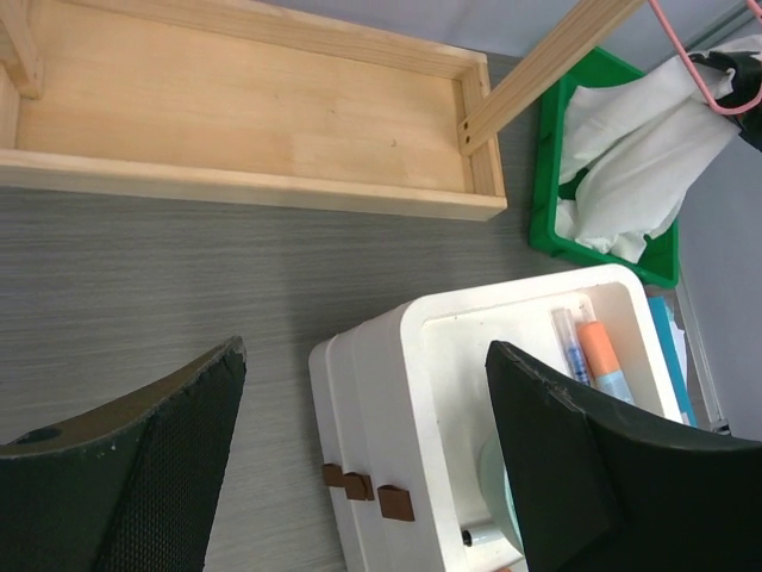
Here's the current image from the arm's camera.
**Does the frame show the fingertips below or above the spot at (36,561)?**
above

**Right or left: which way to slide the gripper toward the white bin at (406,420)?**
right

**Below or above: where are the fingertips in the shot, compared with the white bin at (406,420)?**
above

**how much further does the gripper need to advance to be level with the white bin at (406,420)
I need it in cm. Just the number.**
4.9

